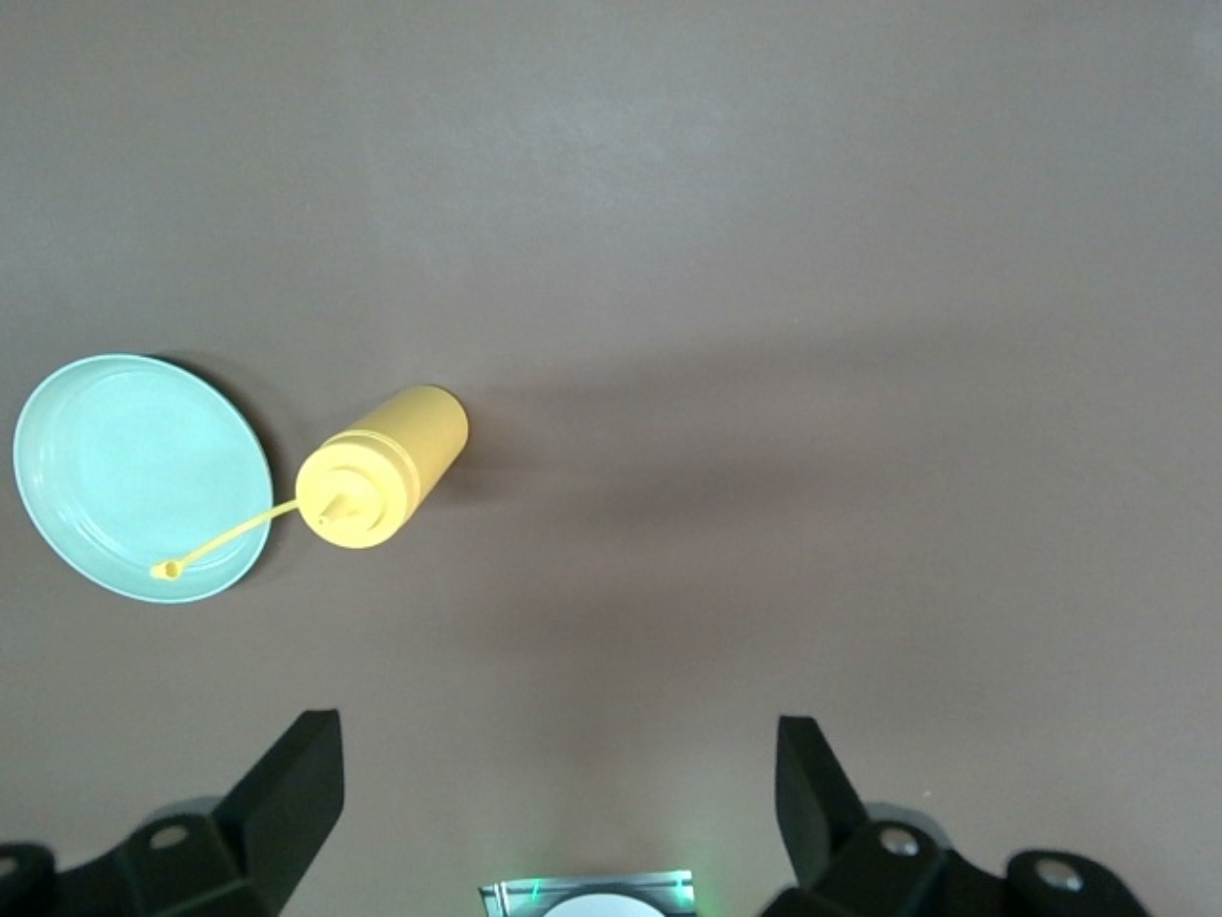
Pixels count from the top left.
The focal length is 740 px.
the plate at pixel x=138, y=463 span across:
19.9 centimetres
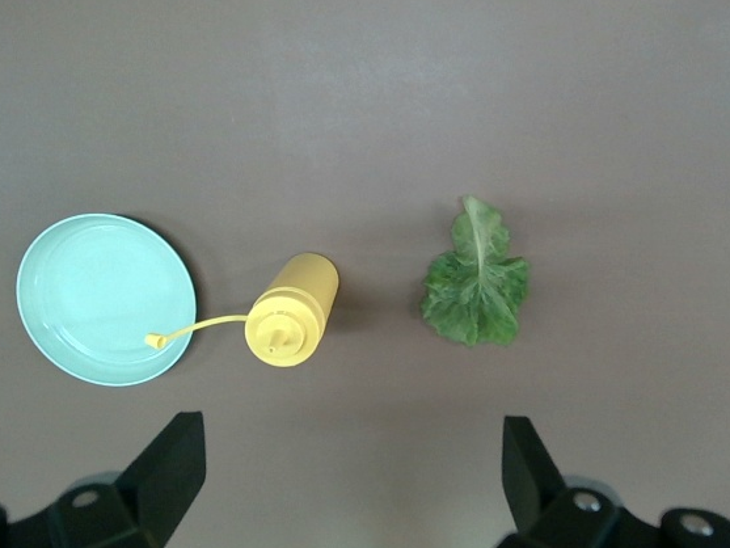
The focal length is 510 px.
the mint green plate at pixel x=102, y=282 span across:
20.1 centimetres
